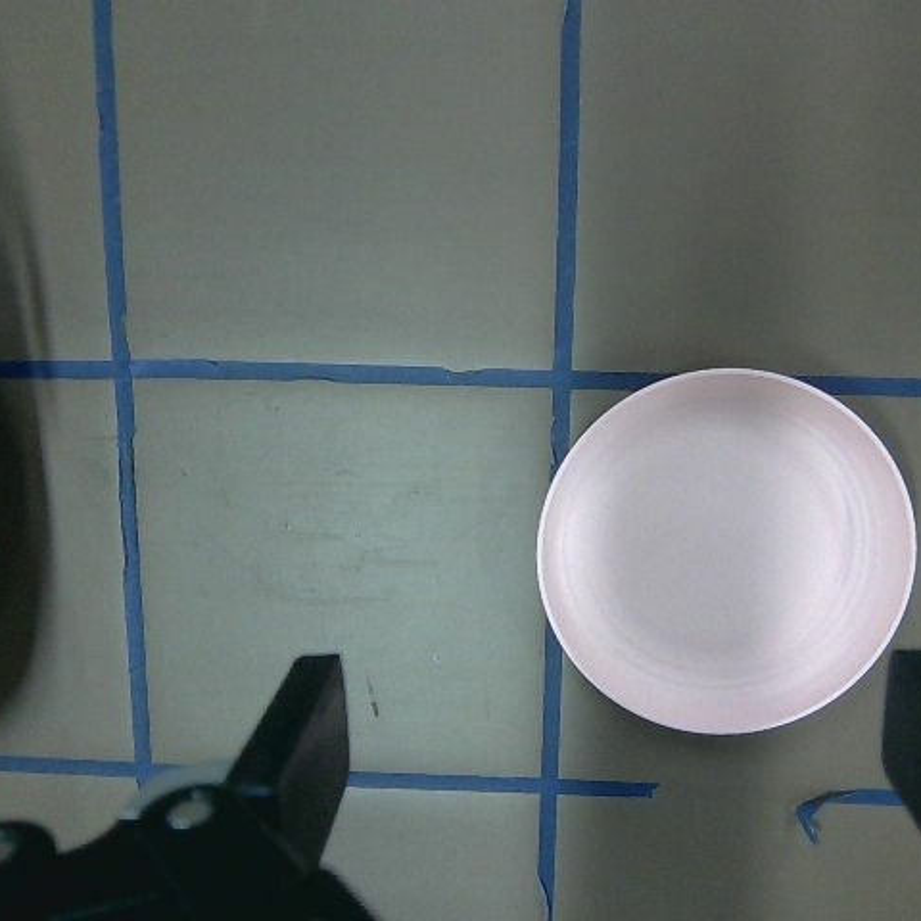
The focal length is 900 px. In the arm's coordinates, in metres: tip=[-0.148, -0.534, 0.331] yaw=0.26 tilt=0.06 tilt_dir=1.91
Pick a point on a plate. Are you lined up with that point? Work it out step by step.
Plate: pixel (728, 536)
Spot straight below the gripper: (588, 445)
Gap right in the picture ≈ 0.077 m
Gap up in the picture ≈ -0.054 m
Picture right, in the arm's axes = (cos(yaw), sin(yaw)) = (cos(0.26), sin(0.26)) = (0.966, 0.257)
Picture up, in the arm's axes = (-sin(yaw), cos(yaw)) = (-0.257, 0.966)
Move = gap right × picture right + gap up × picture up = 0.077 × (0.966, 0.257) + (-0.054) × (-0.257, 0.966) = (0.088, -0.032) m
New position = tip + move = (-0.148, -0.534) + (0.088, -0.032) = (-0.060, -0.566) m
Length of the move = √(0.088² + (-0.032)²) = 0.094 m
Lined up (within 0.02 m)? 0.094 ≥ 0.02, so no
